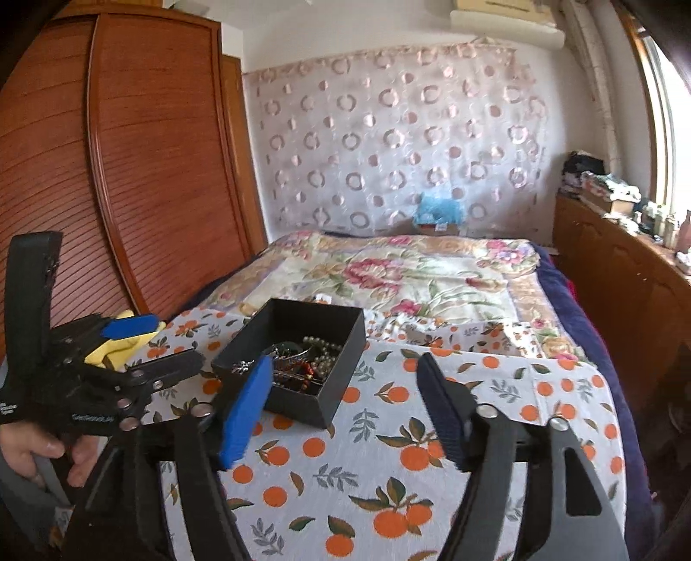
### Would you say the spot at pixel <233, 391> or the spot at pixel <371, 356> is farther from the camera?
spot at pixel <371, 356>

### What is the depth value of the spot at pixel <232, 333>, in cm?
38

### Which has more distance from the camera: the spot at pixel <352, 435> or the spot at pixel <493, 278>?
spot at pixel <493, 278>

